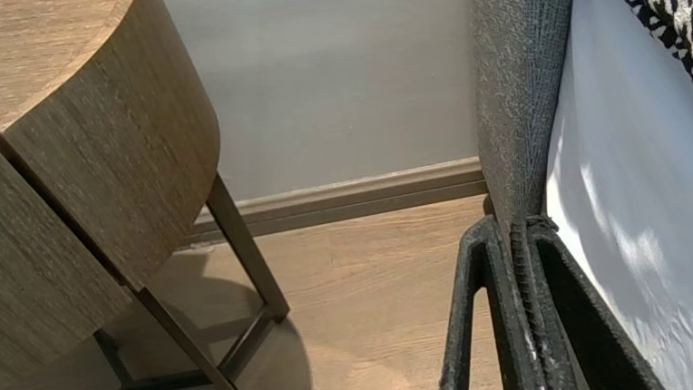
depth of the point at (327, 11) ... 0.679 m
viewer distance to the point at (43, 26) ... 0.383 m
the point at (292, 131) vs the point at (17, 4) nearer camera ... the point at (17, 4)
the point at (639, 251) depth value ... 0.326 m
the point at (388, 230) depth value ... 0.947 m
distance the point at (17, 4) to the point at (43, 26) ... 0.042 m
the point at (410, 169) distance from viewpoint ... 0.847 m
